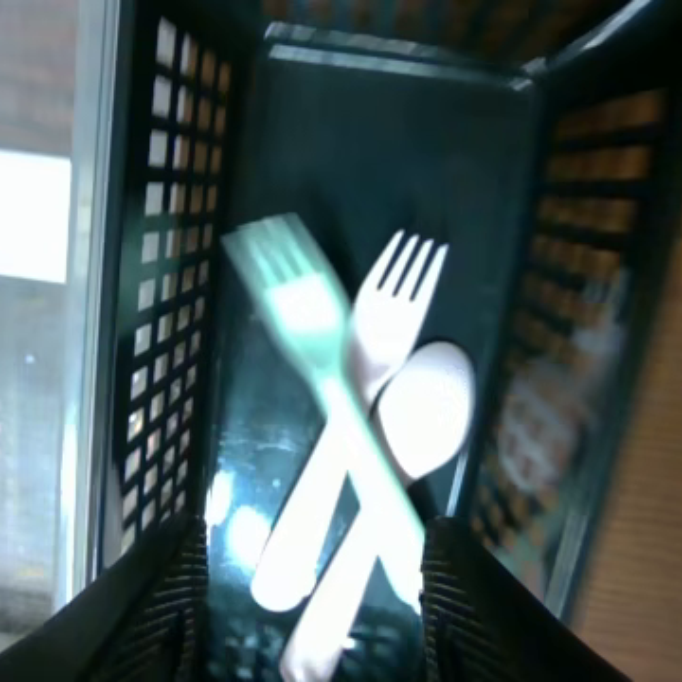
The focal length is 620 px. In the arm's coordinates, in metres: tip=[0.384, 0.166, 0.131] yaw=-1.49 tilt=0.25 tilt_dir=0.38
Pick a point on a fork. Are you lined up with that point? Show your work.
Fork: at (389, 302)
Where the gripper would land: (338, 368)
Gap right in the picture ≈ 0.018 m
Gap up in the picture ≈ 0.024 m
Picture right, in the arm's axes = (cos(yaw), sin(yaw)) = (cos(-1.49), sin(-1.49)) = (0.081, -0.997)
Picture up, in the arm's axes = (-sin(yaw), cos(yaw)) = (0.997, 0.081)
Move = gap right · picture right + gap up · picture up = 0.018 · (0.081, -0.997) + 0.024 · (0.997, 0.081) = (0.025, -0.016) m
Goal = tip + move = (0.384, 0.166) + (0.025, -0.016) = (0.409, 0.150) m
Length of the move = √(0.025² + (-0.016)²) = 0.030 m
Lined up (within 0.02 m)? 0.030 ≥ 0.02, so no
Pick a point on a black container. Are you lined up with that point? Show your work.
Black container: at (377, 133)
Where the gripper would land: (338, 368)
Gap right in the picture ≈ 0.013 m
Gap up in the picture ≈ 0.081 m
Picture right, in the arm's axes = (cos(yaw), sin(yaw)) = (cos(-1.49), sin(-1.49)) = (0.081, -0.997)
Picture up, in the arm's axes = (-sin(yaw), cos(yaw)) = (0.997, 0.081)
Move = gap right · picture right + gap up · picture up = 0.013 · (0.081, -0.997) + 0.081 · (0.997, 0.081) = (0.082, -0.006) m
Goal = tip + move = (0.384, 0.166) + (0.082, -0.006) = (0.466, 0.160) m
Length of the move = √(0.082² + (-0.006)²) = 0.082 m
Lined up (within 0.02 m)? 0.082 ≥ 0.02, so no
